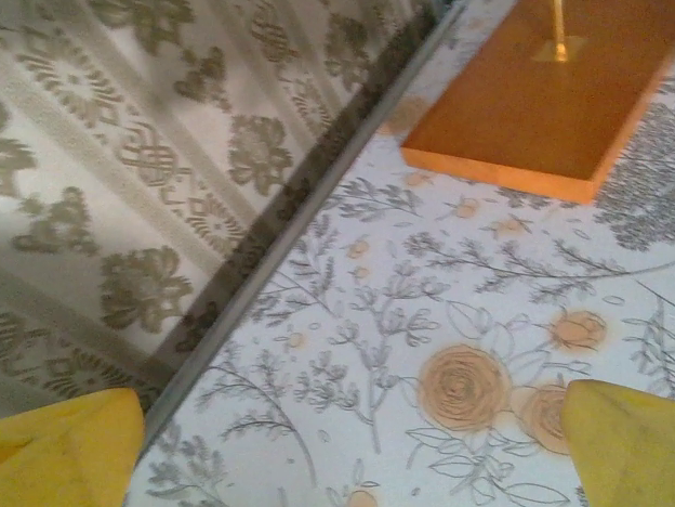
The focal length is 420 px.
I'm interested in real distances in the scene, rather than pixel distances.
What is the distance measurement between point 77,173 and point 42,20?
0.082 metres

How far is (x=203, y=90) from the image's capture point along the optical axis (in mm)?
304

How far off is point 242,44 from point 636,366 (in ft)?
1.045

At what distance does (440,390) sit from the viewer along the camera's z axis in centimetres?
19.1

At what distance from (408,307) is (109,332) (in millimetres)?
208

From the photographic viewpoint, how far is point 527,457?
16.0cm

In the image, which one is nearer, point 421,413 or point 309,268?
point 421,413

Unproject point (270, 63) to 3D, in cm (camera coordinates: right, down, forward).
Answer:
(-5.4, -15.5, 34.2)

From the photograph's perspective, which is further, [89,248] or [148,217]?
[148,217]

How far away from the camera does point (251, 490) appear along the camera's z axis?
201mm

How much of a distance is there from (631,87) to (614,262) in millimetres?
106

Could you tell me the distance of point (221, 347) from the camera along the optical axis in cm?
26.7

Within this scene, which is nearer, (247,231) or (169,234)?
(169,234)

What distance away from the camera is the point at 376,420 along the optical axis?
195mm

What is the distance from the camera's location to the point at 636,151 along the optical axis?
0.220 m

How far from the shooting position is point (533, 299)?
197 millimetres

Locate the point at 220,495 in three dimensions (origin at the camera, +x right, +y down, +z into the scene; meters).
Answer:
(-0.058, 0.119, 0.206)

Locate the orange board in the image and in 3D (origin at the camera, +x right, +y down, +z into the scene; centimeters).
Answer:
(555,100), at (12.8, -9.0, 24.4)
